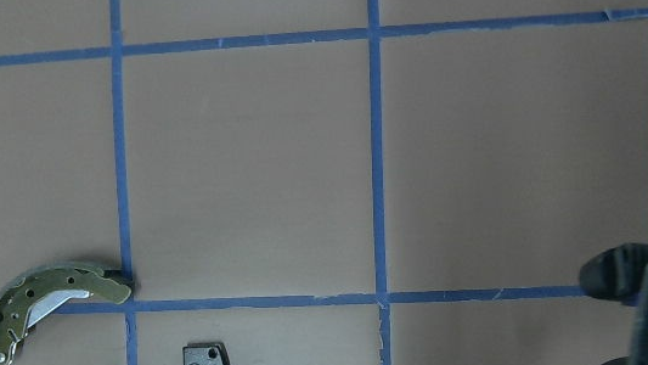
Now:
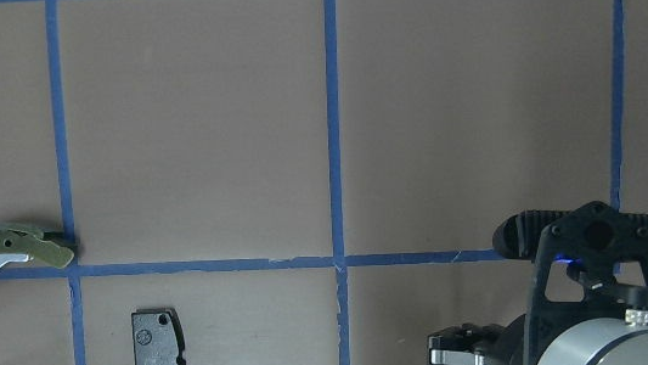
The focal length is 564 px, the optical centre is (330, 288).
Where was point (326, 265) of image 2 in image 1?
[369, 302]
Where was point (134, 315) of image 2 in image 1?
[185, 349]
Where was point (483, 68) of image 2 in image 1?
[522, 113]
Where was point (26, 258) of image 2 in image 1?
[86, 294]
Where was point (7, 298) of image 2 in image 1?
[68, 332]
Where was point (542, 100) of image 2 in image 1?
[582, 142]
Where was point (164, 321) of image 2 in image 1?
[213, 355]
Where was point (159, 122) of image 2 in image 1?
[213, 167]
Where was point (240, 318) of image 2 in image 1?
[285, 352]
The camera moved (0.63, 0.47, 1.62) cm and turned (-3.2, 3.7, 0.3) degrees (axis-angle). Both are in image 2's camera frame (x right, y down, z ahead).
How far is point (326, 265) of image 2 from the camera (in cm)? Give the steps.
In image 1: (369, 302)
Lens distortion: small
Corrected for the turn = (369, 302) rotated by (3.2, -3.7, -0.3) degrees = (333, 270)
Disparity in x = 333 - 326 = 7 px, too small to triangulate
Depth by eye ~ 50.1 cm
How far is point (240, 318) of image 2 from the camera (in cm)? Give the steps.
In image 1: (285, 352)
Lens distortion: small
Corrected for the turn = (285, 352) rotated by (3.2, -3.7, -0.3) degrees = (249, 321)
Disparity in x = 249 - 240 = 9 px, too small to triangulate
Depth by eye ~ 50.6 cm
